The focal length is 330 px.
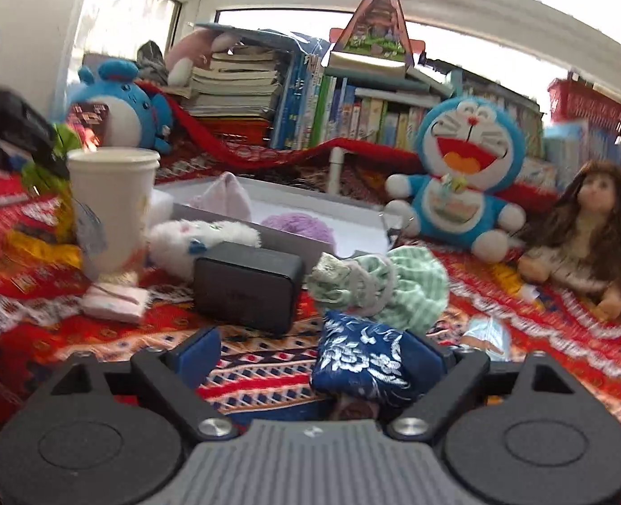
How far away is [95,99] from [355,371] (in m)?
0.644

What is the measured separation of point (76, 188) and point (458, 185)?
461mm

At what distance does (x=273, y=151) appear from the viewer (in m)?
0.623

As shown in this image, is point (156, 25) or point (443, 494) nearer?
point (443, 494)

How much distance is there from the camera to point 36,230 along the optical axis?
0.277 metres

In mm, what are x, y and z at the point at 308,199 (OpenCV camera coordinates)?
(-2, -83, 518)

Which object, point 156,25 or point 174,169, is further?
point 156,25

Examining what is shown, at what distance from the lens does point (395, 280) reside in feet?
0.705

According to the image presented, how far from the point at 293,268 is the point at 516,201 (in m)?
0.504

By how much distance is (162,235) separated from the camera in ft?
0.781

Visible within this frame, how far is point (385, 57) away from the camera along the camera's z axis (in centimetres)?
63.3

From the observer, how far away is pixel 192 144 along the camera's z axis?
63.5 centimetres

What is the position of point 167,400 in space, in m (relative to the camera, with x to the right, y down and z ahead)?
(-0.031, 0.033, 0.064)

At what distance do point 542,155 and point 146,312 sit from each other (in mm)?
774

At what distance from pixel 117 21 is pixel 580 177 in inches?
40.21

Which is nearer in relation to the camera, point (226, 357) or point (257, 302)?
point (226, 357)

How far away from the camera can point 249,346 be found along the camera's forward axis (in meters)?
0.190

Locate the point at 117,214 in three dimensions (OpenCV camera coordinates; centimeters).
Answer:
(-13.7, -2.7, 20.9)

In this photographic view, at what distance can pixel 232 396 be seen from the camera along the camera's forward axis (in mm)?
150

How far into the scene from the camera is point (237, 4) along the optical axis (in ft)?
2.516

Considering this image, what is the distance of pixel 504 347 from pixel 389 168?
1.535 feet

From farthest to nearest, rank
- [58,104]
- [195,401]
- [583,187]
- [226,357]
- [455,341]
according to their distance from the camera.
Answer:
[58,104]
[583,187]
[455,341]
[226,357]
[195,401]

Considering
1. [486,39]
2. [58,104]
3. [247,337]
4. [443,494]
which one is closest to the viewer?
[443,494]
